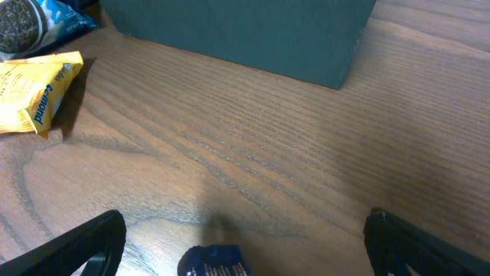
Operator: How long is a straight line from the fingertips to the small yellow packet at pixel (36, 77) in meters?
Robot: 0.18
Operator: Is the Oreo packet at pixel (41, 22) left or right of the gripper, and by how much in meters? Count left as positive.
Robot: +0.17
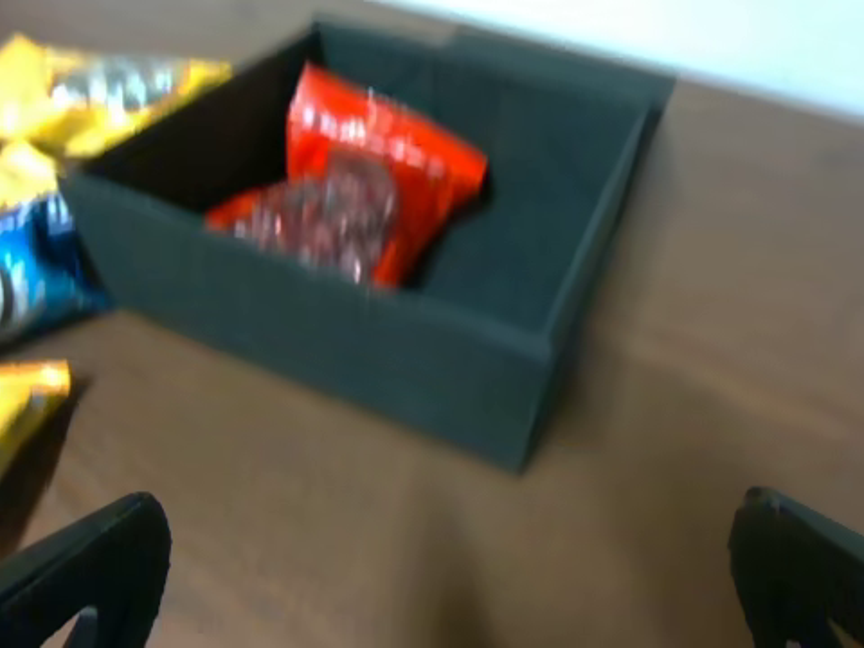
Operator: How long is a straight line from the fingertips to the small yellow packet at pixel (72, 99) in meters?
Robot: 0.38
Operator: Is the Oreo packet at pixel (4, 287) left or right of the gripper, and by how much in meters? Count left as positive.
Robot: +0.18
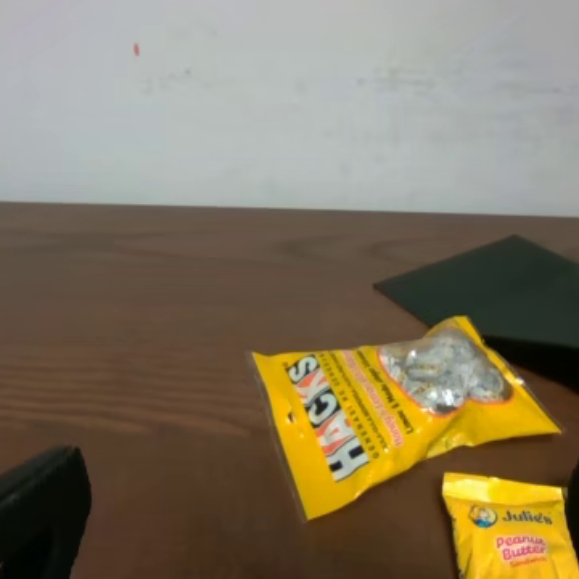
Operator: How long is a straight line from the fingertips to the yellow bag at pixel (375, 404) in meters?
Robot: 0.21
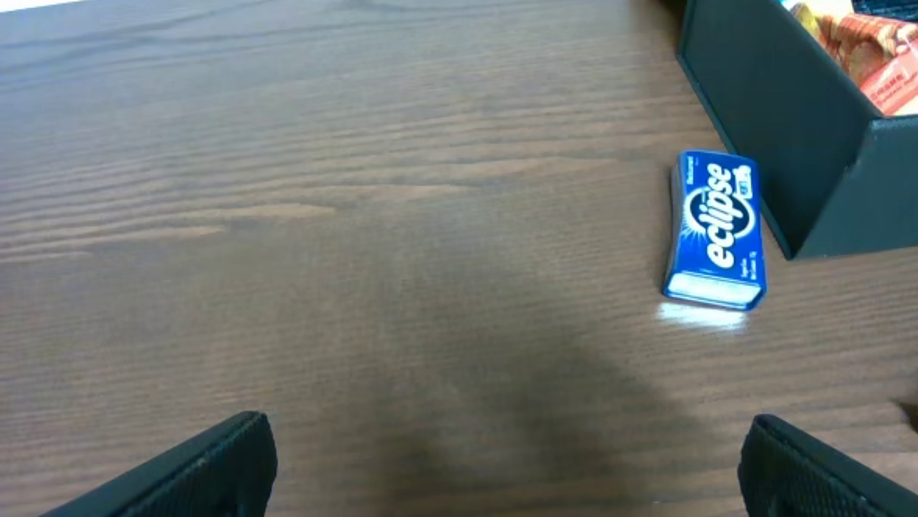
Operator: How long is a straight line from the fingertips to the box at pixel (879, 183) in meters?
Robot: 0.19
